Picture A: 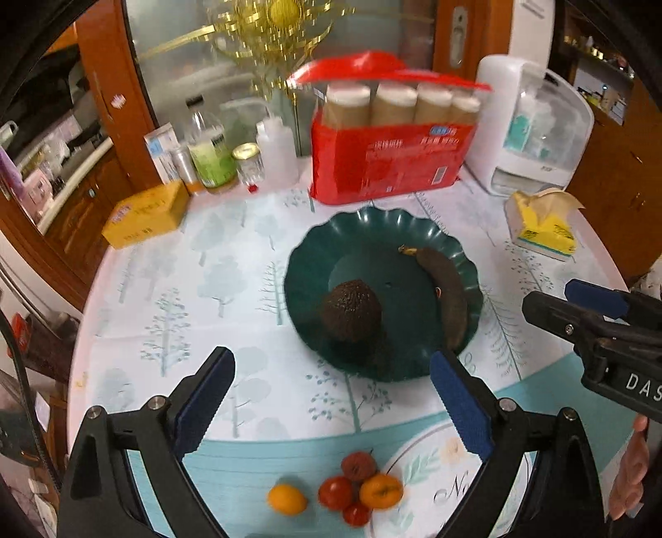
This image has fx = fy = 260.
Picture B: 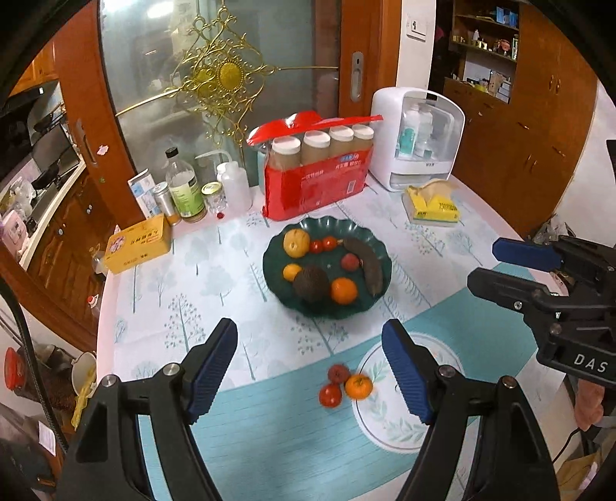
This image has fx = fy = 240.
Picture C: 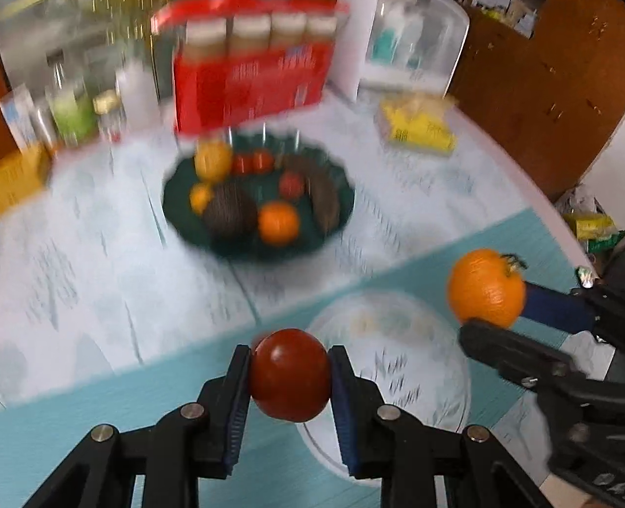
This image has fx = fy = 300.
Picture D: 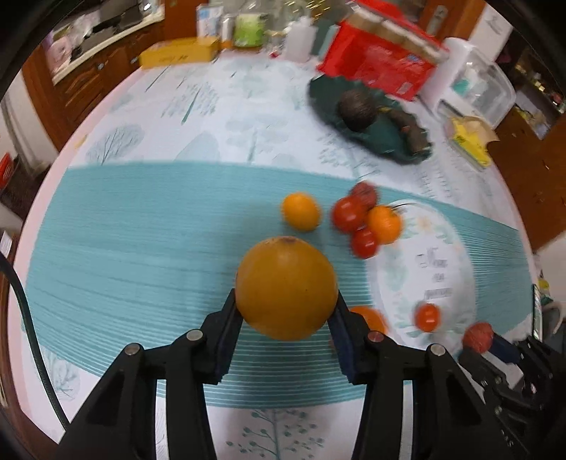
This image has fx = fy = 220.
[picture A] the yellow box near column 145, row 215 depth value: 36 centimeters.
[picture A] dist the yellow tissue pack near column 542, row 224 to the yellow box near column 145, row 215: 68 centimeters.
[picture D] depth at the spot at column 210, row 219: 19 centimeters.
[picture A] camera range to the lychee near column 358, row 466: 18 centimeters.
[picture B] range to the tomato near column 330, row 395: 28 centimeters.
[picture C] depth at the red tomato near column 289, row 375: 10 centimeters.
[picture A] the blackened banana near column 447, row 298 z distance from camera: 26 centimeters.
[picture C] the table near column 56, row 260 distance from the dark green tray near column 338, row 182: 38 centimeters.
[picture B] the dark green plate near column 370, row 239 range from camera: 47 centimeters.
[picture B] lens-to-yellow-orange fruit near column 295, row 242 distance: 44 centimeters.
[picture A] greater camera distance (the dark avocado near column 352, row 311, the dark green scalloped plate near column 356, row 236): The dark green scalloped plate.
